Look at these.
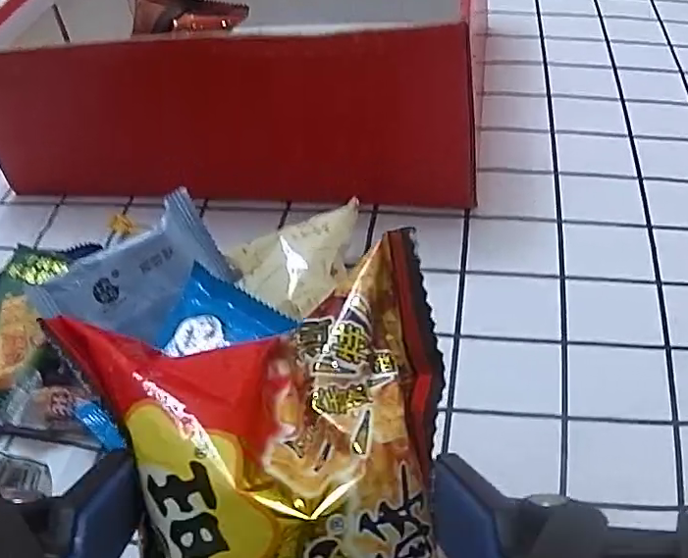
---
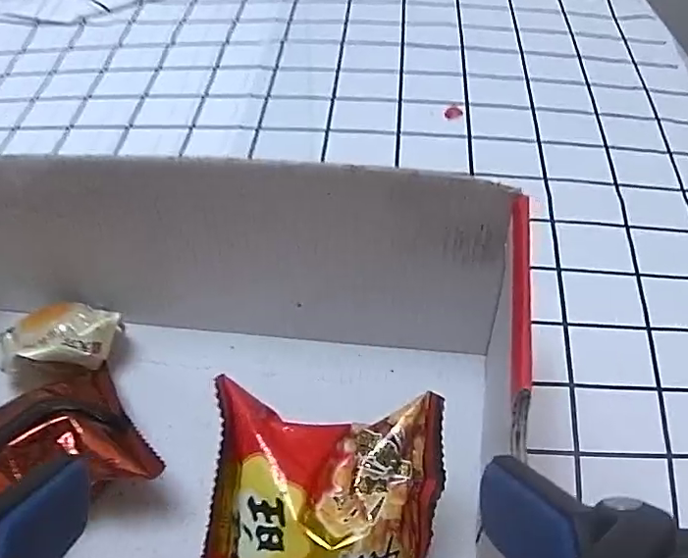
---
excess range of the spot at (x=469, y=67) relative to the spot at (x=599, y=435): 8.2 inches.
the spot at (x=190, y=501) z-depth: 12.2 inches.
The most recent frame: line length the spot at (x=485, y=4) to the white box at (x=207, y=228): 15.9 inches.
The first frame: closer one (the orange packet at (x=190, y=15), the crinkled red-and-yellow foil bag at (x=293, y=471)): The crinkled red-and-yellow foil bag.
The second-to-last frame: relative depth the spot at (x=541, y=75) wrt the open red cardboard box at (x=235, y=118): 4.0 inches.
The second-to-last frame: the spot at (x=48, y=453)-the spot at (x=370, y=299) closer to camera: The spot at (x=370, y=299).
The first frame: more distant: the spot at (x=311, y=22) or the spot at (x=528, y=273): The spot at (x=311, y=22).
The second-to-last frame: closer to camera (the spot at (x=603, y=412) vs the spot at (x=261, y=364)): The spot at (x=261, y=364).
